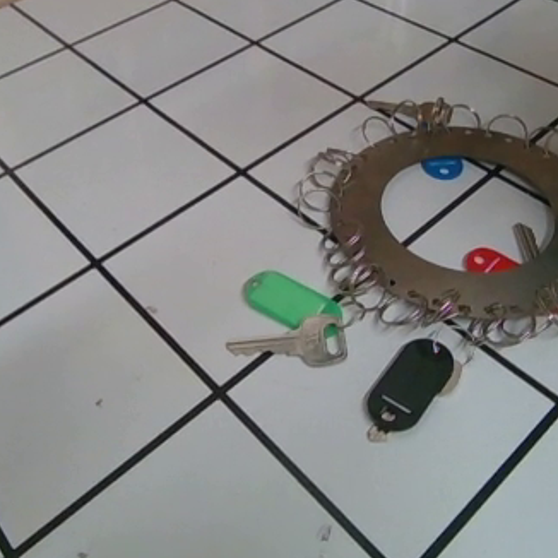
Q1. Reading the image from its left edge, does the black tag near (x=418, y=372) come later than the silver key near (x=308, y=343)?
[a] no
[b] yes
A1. b

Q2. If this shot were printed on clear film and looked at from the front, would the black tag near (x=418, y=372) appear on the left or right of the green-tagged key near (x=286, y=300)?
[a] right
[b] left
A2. a

